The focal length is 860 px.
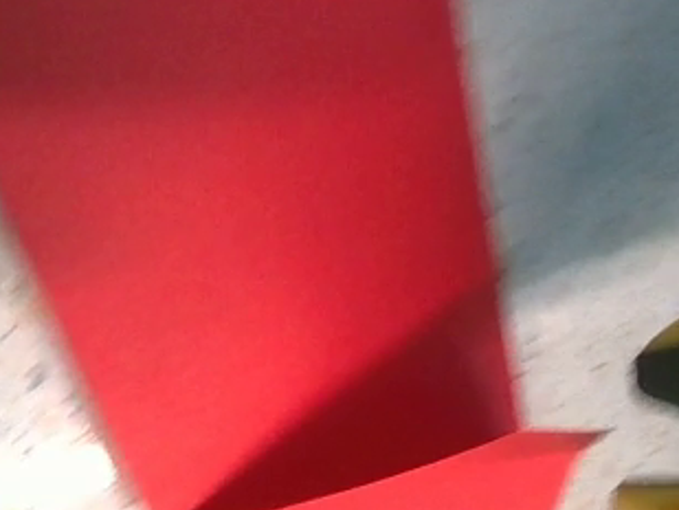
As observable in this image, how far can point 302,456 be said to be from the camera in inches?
7.05

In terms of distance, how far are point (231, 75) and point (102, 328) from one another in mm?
48

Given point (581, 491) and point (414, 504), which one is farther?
point (581, 491)

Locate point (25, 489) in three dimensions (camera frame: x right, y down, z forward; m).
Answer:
(-0.053, 0.040, 0.146)

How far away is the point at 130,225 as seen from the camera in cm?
14.7

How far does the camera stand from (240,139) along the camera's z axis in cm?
15.5

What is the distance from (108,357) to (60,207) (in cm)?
2.7

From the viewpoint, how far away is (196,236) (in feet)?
0.506

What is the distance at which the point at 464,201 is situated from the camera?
0.620 feet

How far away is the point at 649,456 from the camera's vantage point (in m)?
0.262

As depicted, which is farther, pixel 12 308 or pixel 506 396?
pixel 506 396

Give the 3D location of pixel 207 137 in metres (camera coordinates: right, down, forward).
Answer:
(-0.022, -0.020, 0.151)

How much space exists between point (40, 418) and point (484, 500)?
0.119 meters

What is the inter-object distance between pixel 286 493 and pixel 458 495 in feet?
0.174

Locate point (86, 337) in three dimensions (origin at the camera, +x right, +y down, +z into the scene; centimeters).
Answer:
(-4.2, 1.4, 14.7)

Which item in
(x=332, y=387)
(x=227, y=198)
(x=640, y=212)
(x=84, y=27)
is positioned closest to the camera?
(x=84, y=27)

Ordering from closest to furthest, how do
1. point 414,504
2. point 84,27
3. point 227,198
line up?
point 84,27
point 227,198
point 414,504

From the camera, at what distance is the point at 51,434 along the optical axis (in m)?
0.147

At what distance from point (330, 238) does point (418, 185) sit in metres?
0.024

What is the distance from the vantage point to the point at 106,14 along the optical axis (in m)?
0.137

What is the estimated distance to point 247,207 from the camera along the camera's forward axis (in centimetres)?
15.9

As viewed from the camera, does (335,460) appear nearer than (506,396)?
Yes
